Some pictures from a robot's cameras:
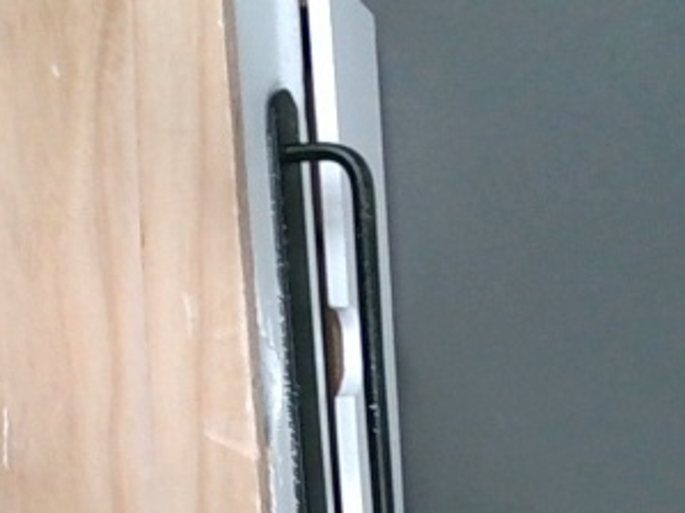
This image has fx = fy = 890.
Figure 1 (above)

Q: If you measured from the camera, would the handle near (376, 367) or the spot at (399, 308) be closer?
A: The handle near (376, 367), by the look of it.
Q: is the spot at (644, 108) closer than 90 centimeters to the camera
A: Yes.
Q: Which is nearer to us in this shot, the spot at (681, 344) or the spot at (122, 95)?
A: The spot at (122, 95) is closer.
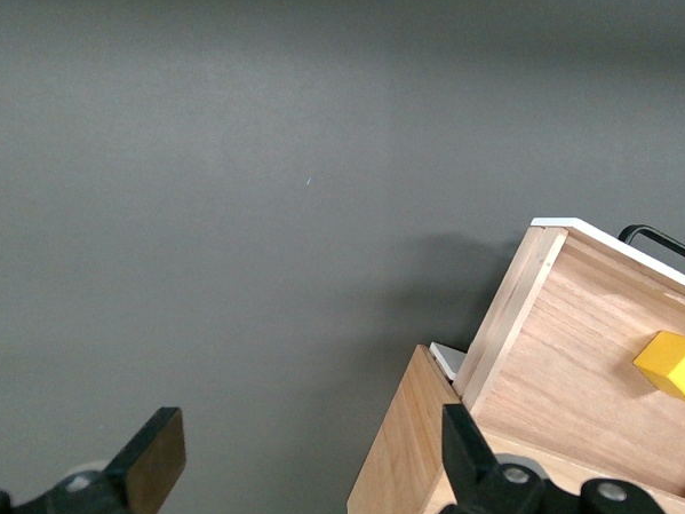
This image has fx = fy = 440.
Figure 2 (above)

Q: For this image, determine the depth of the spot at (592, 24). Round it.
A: About 53 centimeters from the camera.
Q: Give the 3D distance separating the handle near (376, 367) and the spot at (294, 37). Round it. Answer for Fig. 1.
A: Somewhere around 14 centimeters.
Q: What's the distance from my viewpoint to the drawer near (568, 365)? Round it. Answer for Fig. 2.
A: The camera is 48 centimeters from the drawer near (568, 365).
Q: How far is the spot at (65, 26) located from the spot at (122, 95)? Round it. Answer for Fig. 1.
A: About 3 centimeters.
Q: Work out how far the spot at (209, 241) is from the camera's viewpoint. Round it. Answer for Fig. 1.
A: Looks like 30 centimeters.
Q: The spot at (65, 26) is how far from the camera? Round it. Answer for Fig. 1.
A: Roughly 31 centimeters from the viewpoint.
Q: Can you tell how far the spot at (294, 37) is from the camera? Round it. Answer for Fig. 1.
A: The spot at (294, 37) sits about 37 centimeters away.
